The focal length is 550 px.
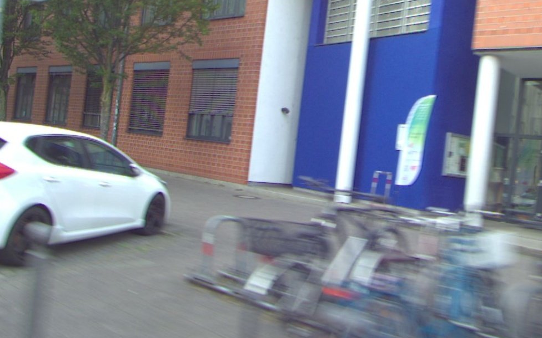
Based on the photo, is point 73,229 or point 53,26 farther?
point 53,26

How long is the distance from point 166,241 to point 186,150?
35.1 ft

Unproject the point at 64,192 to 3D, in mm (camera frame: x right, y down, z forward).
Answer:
(-2328, 256, 6549)

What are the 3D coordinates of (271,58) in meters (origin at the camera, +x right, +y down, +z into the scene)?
(0.04, -3.20, 16.51)

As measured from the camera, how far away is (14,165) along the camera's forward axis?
597 cm

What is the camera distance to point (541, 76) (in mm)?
12663

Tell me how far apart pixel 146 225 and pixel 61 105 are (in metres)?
18.9

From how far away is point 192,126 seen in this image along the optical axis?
1873cm

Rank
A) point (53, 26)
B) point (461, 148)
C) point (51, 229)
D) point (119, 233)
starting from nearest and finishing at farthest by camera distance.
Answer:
point (51, 229), point (119, 233), point (461, 148), point (53, 26)

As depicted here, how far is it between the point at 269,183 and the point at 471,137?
6.31m

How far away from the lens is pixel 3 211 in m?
5.75

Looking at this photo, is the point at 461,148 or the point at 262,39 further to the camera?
the point at 262,39

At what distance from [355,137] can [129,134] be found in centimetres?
1019

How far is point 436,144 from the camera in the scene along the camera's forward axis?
1262cm

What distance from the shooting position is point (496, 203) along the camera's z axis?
13625 millimetres

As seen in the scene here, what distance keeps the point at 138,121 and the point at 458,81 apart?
12.3 m

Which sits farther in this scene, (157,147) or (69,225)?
(157,147)

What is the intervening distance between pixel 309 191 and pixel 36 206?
10265 mm

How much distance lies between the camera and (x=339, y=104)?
1513 cm

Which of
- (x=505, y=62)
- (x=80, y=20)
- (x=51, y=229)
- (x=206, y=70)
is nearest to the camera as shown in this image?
(x=51, y=229)

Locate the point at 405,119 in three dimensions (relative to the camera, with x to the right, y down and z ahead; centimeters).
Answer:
(327, -115, 1303)

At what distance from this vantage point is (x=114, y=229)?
761 centimetres

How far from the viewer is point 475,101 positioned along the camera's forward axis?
13274 millimetres
